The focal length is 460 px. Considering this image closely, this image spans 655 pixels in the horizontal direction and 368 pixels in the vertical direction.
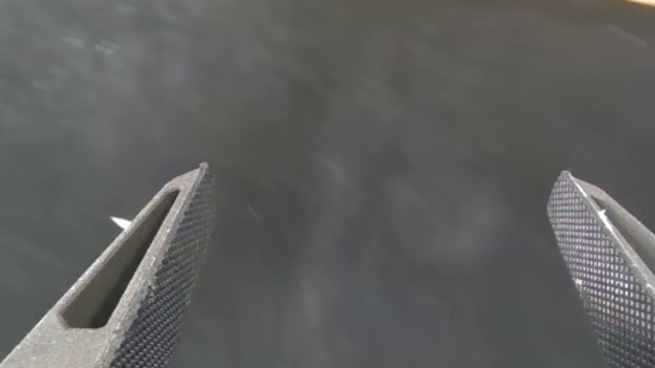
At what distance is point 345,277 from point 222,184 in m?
0.115

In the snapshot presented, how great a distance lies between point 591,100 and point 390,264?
184 millimetres

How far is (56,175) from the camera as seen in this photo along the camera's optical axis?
0.366 metres

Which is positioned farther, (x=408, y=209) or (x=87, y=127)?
(x=87, y=127)

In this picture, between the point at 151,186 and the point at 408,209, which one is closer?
the point at 408,209

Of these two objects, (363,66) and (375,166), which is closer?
(375,166)

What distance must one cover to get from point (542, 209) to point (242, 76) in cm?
24.2

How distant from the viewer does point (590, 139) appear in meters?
0.311

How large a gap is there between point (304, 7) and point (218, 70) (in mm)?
85

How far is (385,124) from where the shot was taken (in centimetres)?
33.7

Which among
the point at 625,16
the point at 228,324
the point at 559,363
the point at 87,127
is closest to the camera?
the point at 559,363

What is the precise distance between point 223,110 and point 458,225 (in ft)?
0.640

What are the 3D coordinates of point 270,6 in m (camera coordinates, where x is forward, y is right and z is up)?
(0.381, -0.045, 0.143)

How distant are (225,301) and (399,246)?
127mm

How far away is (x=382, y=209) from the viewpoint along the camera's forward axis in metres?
0.320

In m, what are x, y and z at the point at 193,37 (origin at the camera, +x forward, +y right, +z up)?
(0.383, -0.107, 0.118)

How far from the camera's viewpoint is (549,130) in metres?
0.318

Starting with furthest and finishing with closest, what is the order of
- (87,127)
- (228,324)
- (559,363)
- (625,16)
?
(87,127)
(625,16)
(228,324)
(559,363)

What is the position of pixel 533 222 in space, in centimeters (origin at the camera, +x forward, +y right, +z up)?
(30.1, 13.8, -2.6)

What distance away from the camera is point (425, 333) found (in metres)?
0.292

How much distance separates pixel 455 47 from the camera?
0.347 m

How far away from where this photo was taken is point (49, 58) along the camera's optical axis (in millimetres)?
398

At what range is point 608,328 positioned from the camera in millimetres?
101
